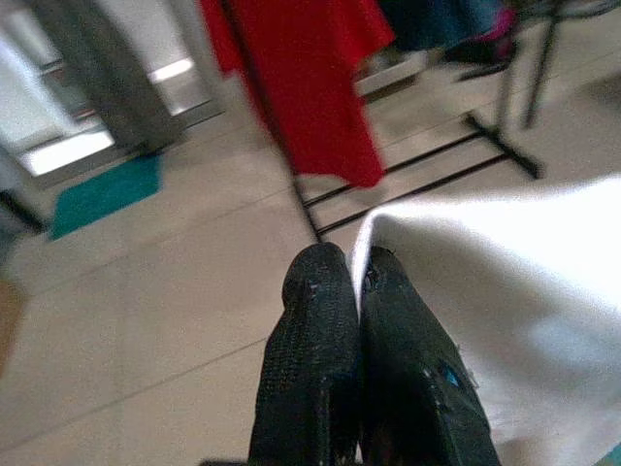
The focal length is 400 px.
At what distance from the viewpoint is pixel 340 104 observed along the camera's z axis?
86.3 centimetres

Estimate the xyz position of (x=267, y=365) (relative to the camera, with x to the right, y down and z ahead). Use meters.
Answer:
(-0.007, 0.021, 0.062)

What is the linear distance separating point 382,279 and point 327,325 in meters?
0.02

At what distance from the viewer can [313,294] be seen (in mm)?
67

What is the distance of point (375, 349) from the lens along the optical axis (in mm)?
63

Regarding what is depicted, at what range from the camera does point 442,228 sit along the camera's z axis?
0.264 feet

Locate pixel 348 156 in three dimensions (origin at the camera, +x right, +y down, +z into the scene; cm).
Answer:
(9.2, -18.8, 96.1)

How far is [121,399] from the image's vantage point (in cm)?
94.7

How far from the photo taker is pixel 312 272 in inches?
2.84

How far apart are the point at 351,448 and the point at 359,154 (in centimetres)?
92.1

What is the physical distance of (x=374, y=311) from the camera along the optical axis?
0.07 m

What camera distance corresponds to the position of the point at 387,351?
0.06m

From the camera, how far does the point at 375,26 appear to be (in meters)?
0.73

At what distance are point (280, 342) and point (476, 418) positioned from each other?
0.03 metres

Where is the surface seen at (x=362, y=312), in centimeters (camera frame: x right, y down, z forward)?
(0.9, 1.4, 6.9)
